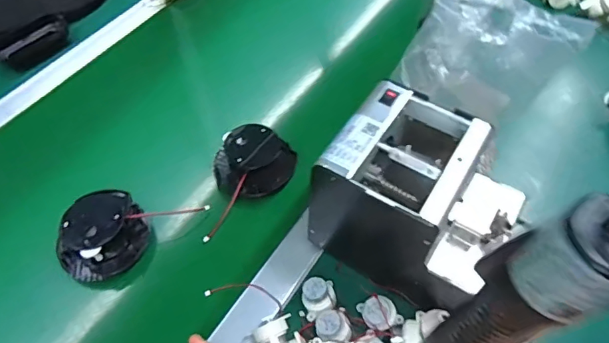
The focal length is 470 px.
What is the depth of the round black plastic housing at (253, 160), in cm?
55.5
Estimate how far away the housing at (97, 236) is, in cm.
50.4
